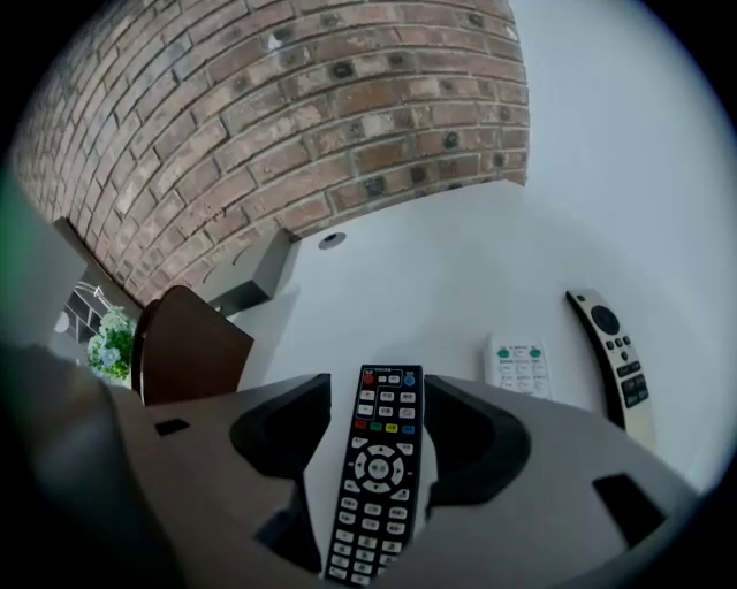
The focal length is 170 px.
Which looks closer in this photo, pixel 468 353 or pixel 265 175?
pixel 468 353

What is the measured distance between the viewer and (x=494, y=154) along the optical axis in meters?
0.30

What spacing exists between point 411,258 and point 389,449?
21.1 cm

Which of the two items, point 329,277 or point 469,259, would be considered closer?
point 469,259

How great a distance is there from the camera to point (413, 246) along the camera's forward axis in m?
0.25

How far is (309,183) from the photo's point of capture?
0.998ft

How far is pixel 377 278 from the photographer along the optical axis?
0.22 m

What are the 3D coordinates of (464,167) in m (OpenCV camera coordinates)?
(0.216, -0.296, 0.326)

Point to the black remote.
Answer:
(373,484)

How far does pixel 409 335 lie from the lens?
16.1 centimetres

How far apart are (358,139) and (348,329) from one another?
13.37 inches

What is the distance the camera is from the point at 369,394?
120mm

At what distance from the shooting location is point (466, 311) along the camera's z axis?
160mm

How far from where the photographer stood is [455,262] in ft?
0.68

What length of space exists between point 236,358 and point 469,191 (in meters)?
0.53

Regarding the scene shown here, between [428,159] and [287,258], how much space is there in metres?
0.37

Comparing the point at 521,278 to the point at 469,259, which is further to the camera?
the point at 469,259

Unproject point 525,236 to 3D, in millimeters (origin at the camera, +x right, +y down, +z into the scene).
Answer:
(229, -86, 203)
